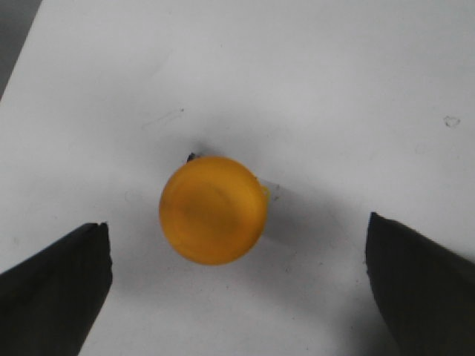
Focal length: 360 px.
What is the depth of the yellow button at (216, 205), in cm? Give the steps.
True size ≈ 3.9 cm
Edges: (174, 248), (250, 172)
Apparent size = √((250 - 174)² + (248 - 172)²) = 107 px
Depth = focal length × true size / apparent size = 360 × 3.9 / 107 = 13.1 cm
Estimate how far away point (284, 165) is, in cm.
20.6
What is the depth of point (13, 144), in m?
0.199
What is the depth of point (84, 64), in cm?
20.0
